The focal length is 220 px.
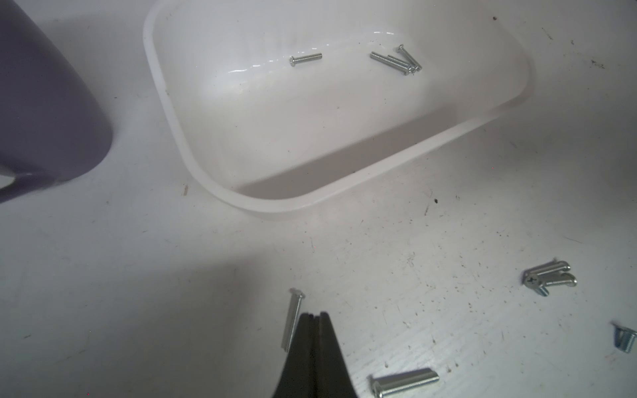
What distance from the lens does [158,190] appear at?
0.541 feet

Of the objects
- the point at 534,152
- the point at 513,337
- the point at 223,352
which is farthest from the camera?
the point at 534,152

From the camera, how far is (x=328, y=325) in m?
0.085

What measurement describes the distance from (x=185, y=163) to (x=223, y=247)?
0.072 m

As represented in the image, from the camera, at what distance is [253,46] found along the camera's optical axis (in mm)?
192

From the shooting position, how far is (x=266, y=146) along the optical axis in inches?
7.26

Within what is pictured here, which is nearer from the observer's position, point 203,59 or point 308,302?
point 308,302

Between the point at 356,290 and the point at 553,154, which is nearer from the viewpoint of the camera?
the point at 356,290

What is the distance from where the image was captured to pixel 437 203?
18.7 centimetres

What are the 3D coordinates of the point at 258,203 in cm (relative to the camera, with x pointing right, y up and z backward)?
(-2.5, -0.4, -10.2)

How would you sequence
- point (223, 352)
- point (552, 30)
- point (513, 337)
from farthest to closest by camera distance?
point (552, 30) → point (513, 337) → point (223, 352)

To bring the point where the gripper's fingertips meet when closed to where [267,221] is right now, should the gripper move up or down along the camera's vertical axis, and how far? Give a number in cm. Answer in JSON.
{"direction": "up", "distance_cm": 3.2}

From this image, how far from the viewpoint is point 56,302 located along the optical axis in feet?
0.445

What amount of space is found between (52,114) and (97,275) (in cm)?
9.2

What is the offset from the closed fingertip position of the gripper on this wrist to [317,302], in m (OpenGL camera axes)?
(0.002, -0.018, -0.056)

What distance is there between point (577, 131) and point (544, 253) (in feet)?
0.485

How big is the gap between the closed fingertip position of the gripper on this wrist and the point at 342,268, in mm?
69

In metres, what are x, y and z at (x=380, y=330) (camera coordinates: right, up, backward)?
(0.045, -0.086, -0.151)

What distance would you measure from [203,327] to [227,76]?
0.183 m

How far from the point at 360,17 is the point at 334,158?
0.138 metres

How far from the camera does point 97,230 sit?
0.497 ft

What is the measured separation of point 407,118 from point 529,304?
16.8 centimetres

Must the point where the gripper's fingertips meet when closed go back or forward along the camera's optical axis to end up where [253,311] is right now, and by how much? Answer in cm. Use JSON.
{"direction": "forward", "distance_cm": 5.0}

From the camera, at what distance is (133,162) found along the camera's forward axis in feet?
0.557

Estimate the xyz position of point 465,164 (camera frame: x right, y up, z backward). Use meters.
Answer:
(0.138, 0.026, -0.204)

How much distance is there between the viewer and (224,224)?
0.531 feet

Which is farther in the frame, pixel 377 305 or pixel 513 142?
pixel 513 142
